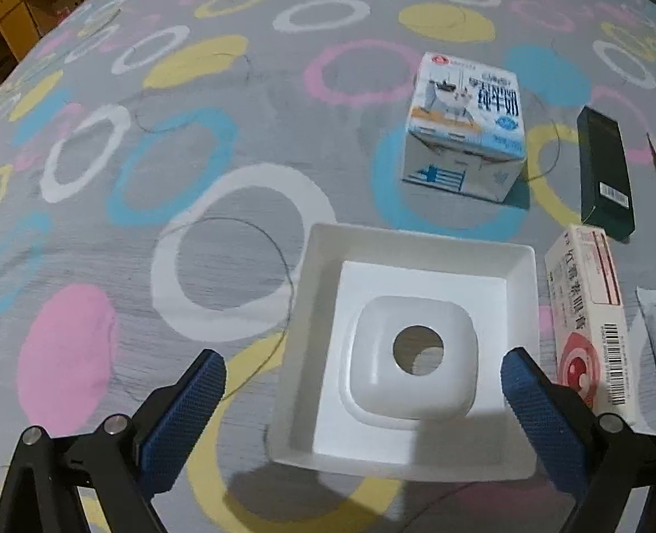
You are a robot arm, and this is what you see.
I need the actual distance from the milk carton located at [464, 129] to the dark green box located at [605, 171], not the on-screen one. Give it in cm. about 11.7cm
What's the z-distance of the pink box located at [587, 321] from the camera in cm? about 11.6cm
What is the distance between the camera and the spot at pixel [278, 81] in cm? about 25.0cm
